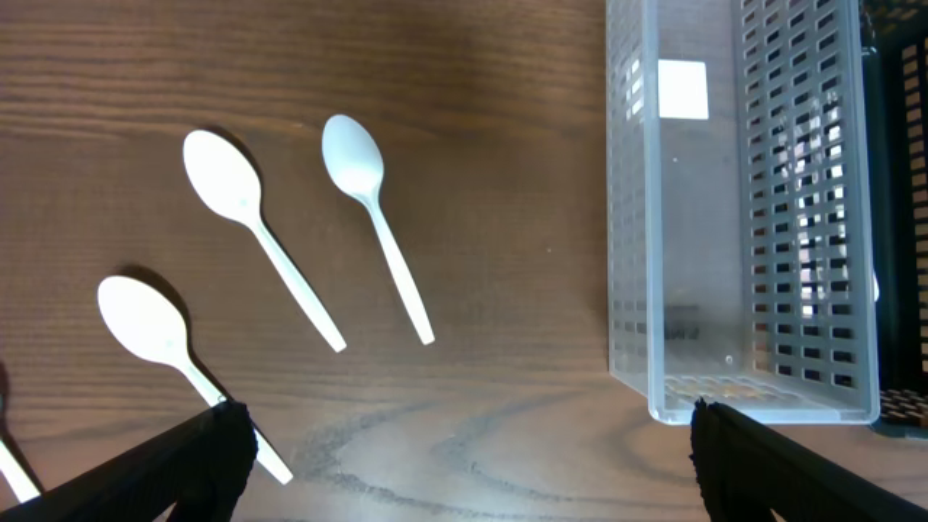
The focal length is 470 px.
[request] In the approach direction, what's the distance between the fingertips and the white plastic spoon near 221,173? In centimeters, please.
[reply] 22.7
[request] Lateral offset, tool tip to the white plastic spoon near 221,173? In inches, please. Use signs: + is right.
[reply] -6.3
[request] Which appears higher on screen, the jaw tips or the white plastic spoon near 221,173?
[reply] the white plastic spoon near 221,173
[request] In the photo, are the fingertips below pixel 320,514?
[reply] no
